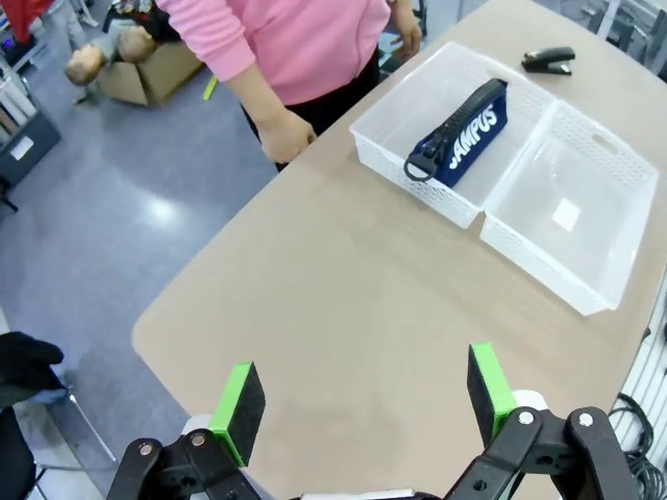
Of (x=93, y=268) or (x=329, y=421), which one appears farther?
(x=93, y=268)

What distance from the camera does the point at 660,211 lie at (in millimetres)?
498

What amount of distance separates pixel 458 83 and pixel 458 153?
7.97 inches

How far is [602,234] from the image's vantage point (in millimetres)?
489

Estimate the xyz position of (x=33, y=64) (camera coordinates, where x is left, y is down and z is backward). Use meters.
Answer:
(2.947, -1.875, -2.474)

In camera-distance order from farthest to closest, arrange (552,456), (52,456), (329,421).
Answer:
(52,456) → (329,421) → (552,456)

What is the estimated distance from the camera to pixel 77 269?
1.573m

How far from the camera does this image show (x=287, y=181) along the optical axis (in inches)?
22.21

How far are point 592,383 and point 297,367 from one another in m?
0.398

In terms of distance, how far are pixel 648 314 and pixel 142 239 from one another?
1.820 metres

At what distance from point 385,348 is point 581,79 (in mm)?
702

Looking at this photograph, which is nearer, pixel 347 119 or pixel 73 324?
pixel 347 119

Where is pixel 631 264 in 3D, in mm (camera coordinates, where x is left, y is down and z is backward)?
(-388, 11, -391)

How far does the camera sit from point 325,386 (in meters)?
0.442

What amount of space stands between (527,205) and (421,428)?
0.353 m

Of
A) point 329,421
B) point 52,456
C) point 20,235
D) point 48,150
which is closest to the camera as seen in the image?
point 329,421

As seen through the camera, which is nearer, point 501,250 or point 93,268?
point 501,250

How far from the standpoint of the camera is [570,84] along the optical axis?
625mm

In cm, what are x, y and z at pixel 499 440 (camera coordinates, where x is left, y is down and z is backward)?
(-4.1, 4.6, -8.0)

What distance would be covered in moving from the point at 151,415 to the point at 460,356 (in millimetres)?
1309

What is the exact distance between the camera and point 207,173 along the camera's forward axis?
172.5 cm

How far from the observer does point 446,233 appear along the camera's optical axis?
1.680 ft

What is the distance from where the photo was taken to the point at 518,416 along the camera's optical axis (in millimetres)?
87
